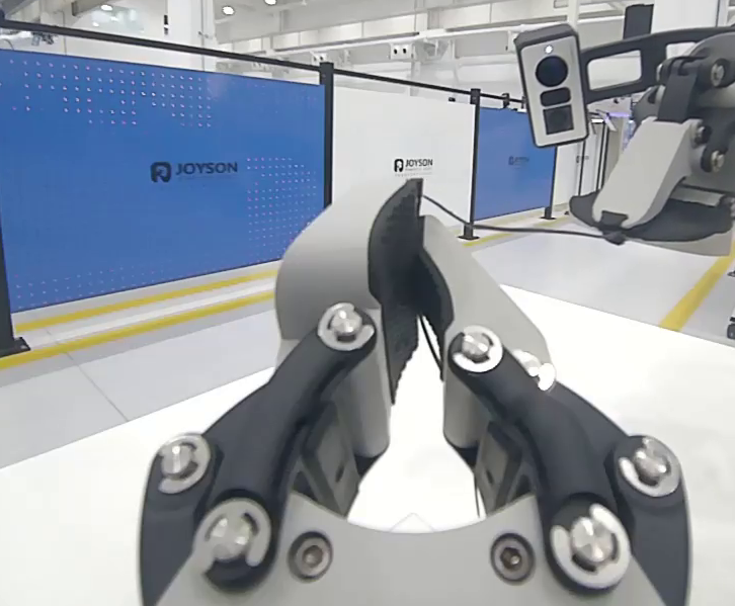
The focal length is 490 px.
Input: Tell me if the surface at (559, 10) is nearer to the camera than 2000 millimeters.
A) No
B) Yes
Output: A)
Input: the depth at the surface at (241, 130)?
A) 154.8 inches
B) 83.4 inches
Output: B)
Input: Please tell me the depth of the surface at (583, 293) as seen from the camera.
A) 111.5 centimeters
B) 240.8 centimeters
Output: B)
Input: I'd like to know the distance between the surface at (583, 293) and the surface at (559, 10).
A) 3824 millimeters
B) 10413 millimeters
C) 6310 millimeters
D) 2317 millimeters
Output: A)
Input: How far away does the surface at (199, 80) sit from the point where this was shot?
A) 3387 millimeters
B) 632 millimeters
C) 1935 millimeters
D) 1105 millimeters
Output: C)
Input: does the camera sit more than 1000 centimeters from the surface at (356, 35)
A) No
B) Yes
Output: A)
